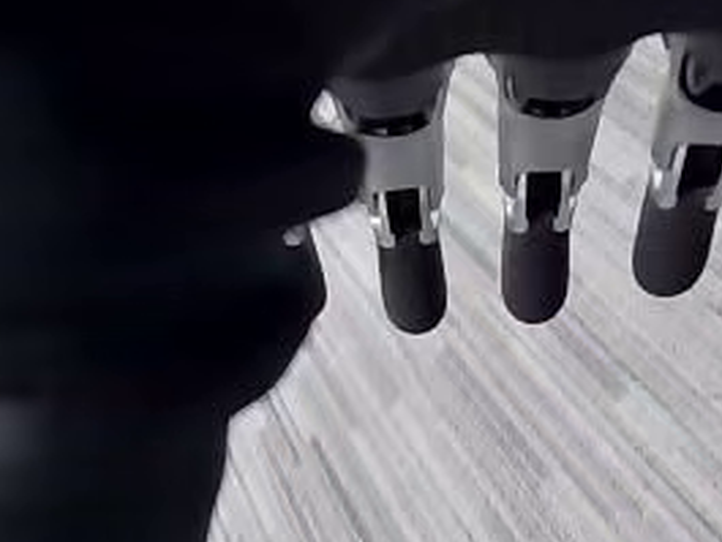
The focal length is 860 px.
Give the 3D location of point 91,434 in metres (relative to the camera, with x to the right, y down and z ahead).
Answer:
(-0.016, 0.010, 0.050)

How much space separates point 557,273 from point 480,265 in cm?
68.4

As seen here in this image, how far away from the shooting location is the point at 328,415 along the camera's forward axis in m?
0.928

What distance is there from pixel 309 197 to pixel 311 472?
88.2cm

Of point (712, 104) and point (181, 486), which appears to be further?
point (712, 104)

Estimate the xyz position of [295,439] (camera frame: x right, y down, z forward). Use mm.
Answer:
(-73, 188, 948)

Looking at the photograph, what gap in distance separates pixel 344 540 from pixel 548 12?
0.825m

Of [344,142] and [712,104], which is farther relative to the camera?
[712,104]

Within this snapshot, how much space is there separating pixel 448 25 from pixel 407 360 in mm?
815

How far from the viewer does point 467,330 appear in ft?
2.775

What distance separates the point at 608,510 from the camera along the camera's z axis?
665mm

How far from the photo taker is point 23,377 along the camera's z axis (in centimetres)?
4.8

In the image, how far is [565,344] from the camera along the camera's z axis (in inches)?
30.08

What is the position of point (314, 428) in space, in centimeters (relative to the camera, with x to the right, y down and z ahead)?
(-5.1, 17.4, 93.7)

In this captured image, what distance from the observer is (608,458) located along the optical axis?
0.686 m

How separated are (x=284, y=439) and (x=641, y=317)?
429 millimetres

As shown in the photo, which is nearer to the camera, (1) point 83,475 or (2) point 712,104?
(1) point 83,475

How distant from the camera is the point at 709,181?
143 millimetres

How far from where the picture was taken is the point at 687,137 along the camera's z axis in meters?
0.124

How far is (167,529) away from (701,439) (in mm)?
655

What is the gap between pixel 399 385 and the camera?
2.884ft
